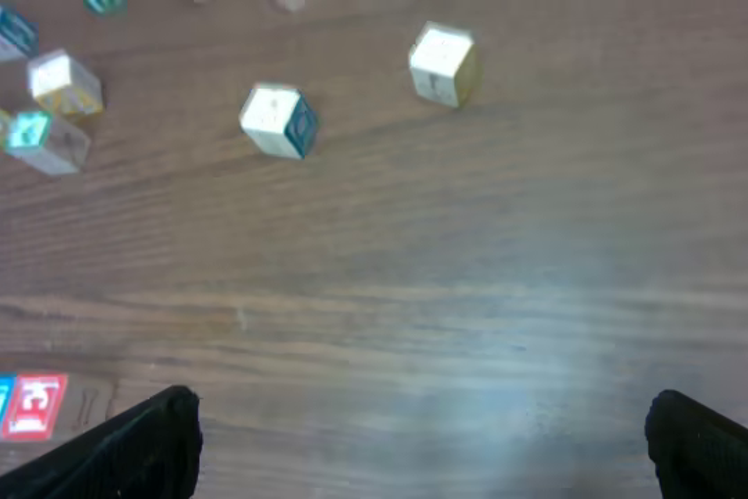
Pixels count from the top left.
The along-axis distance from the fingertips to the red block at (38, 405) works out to 97 mm.
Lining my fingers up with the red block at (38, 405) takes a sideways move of 199 mm left.
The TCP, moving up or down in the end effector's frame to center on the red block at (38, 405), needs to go 94 mm down.
